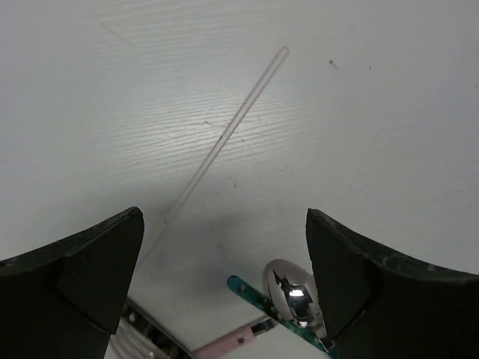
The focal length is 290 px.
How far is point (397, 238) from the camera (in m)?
0.28
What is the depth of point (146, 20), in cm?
23.8
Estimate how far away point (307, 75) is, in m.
0.26
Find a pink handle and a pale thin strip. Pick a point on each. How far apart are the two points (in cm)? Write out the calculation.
Pink handle: pixel (236, 338), depth: about 25.7 cm
Pale thin strip: pixel (283, 52), depth: about 25.5 cm
Difference in the image plane: about 25.4 cm
Depth difference = 25.7 - 25.5 = 0.2 cm
Total distance = sqrt(difference in the image plane^2 + depth difference^2) = sqrt(25.4^2 + 0.2^2) = 25.4 cm
